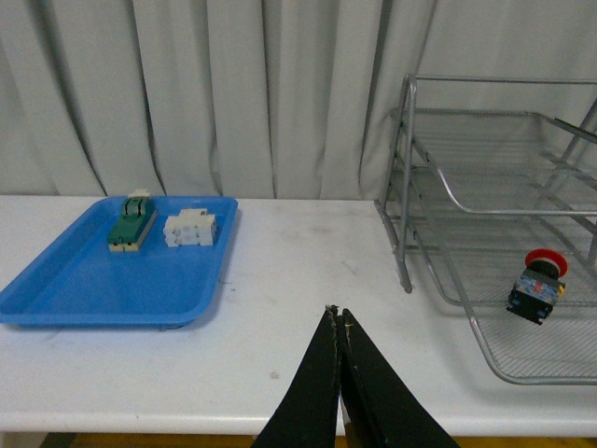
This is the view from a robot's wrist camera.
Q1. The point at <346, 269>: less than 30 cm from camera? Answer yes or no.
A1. no

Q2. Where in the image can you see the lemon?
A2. I can't answer that: there isn't a lemon in the photo.

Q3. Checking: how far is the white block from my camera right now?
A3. 60 cm

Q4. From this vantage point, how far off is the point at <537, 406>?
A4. 36 cm

